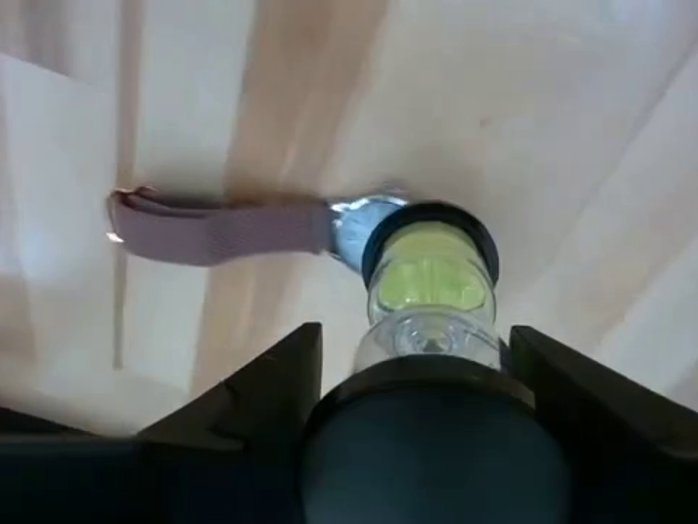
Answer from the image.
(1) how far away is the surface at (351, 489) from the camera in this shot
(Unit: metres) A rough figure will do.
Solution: 0.07
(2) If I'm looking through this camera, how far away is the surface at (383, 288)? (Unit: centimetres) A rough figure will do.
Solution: 14
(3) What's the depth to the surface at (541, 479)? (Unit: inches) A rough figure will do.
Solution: 3
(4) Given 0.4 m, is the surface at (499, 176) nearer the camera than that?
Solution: yep
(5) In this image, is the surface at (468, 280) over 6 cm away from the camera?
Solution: yep
